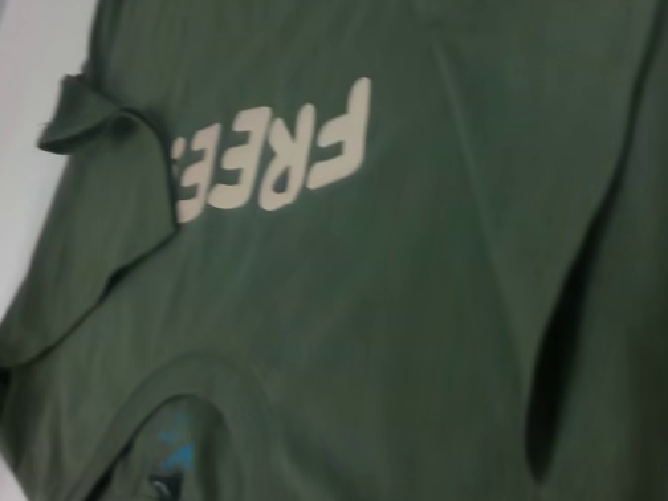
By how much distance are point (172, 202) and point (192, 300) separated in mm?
72

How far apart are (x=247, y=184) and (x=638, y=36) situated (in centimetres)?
21.0

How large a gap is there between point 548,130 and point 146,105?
0.330m

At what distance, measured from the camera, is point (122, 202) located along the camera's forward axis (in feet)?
1.644

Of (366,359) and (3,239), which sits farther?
(3,239)

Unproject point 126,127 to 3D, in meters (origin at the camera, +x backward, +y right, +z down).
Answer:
(-0.521, -0.132, -0.078)

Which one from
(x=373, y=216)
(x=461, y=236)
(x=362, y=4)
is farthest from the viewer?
(x=362, y=4)

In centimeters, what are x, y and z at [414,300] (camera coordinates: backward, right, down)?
(-28.6, 2.9, 1.8)

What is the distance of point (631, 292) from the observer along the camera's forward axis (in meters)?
0.226

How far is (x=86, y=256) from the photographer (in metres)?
0.516

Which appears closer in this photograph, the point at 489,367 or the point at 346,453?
the point at 489,367

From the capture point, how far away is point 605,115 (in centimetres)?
24.4

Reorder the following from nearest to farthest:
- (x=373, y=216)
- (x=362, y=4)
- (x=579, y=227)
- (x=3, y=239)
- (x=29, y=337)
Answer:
1. (x=579, y=227)
2. (x=373, y=216)
3. (x=362, y=4)
4. (x=29, y=337)
5. (x=3, y=239)

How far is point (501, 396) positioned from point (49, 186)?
489 mm

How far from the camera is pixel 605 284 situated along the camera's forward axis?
0.229 metres

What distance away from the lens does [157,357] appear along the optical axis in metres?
0.419

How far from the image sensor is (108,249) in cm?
49.5

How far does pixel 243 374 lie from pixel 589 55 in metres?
0.196

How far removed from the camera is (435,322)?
275 mm

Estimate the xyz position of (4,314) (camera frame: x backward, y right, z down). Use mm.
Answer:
(-585, -232, 45)

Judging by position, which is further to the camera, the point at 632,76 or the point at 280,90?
the point at 280,90

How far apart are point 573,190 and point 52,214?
1.395ft

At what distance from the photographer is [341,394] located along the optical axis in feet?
0.989
